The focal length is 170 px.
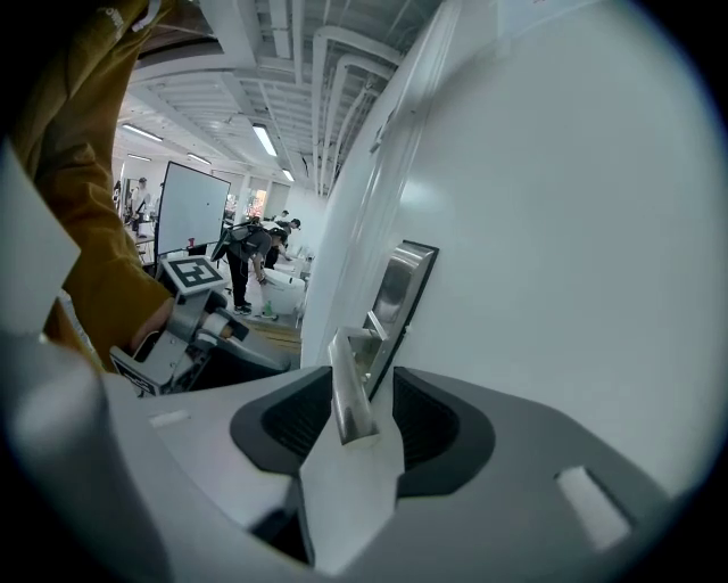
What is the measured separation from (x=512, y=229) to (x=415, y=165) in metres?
0.191

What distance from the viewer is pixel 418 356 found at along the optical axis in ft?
0.448

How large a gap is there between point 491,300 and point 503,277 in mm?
15

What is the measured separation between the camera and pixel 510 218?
0.082m

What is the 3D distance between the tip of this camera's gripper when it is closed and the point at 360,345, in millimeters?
83

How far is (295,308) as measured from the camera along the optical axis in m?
2.348

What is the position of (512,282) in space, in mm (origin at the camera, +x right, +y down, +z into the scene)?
(80, -2, 77)

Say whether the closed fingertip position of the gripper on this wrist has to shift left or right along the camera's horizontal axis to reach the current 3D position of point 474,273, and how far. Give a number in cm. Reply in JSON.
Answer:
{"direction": "right", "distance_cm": 7.9}

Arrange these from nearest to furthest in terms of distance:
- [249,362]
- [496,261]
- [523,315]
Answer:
[523,315] < [496,261] < [249,362]

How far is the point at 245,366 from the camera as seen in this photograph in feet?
0.503

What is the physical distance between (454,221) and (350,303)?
228 millimetres

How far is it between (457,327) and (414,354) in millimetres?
51

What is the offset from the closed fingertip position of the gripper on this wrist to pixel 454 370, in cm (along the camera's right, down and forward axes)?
(6.5, 0.2, -0.7)

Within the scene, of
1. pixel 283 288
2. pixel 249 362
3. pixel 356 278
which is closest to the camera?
pixel 249 362

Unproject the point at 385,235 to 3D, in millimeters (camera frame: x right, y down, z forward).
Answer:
(30, -79, 258)

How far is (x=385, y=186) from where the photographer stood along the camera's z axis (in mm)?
269

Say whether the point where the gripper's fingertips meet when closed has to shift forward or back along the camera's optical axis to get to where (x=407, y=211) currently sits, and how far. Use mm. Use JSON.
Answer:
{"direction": "forward", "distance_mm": 102}

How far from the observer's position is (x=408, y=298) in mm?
161

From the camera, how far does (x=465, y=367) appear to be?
0.092m

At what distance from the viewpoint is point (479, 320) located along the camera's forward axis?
0.303 ft

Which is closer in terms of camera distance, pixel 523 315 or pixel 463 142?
pixel 523 315

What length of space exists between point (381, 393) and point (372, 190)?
0.319 m

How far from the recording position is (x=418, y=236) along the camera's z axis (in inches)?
6.98

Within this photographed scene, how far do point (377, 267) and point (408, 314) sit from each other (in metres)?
0.115

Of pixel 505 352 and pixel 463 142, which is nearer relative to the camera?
pixel 505 352

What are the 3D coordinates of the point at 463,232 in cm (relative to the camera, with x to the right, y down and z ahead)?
(7.4, -4.1, 11.7)

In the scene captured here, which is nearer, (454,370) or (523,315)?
(523,315)
